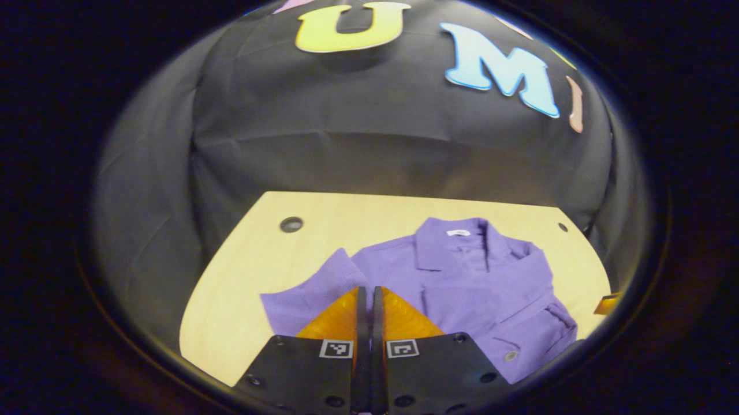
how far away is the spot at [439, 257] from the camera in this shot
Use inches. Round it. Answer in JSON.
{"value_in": 12}
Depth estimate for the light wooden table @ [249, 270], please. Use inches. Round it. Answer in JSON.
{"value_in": 10}
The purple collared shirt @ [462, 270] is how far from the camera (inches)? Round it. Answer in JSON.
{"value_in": 11}
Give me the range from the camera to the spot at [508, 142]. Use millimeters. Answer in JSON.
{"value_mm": 392}
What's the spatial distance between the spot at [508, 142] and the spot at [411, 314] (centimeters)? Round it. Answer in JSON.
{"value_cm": 57}
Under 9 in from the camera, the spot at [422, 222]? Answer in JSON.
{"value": false}
